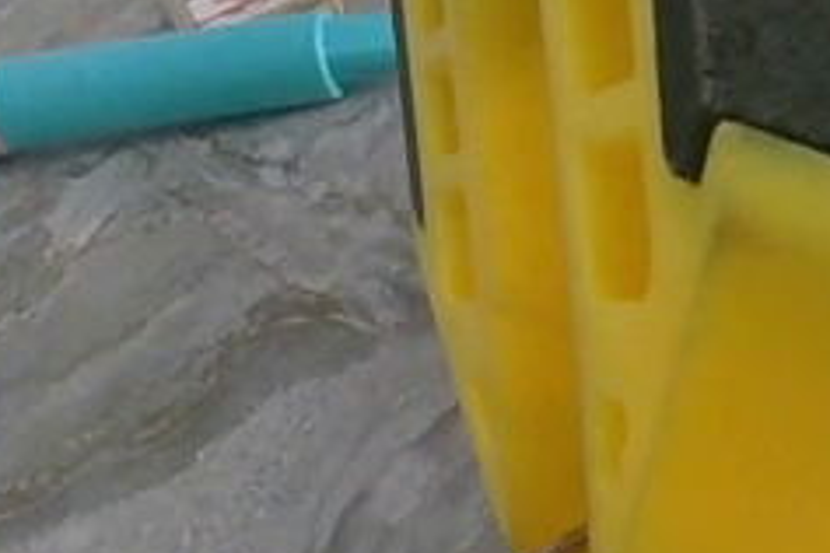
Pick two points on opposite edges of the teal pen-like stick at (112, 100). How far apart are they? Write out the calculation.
Actual span ~ 3.6 cm
Edges: (101, 42), (120, 138)
Apparent span = sqrt((120 - 101)**2 + (138 - 42)**2) = 98 px
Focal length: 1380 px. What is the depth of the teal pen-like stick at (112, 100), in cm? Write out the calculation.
Depth = focal length * actual span / apparent span = 1380 * 3.6 / 98 = 50.7 cm
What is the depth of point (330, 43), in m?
0.484
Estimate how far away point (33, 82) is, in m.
0.505
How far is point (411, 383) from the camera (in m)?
0.380
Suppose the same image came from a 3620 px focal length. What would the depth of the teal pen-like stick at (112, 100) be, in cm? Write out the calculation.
Depth = focal length * actual span / apparent span = 3620 * 3.6 / 98 = 133.0 cm
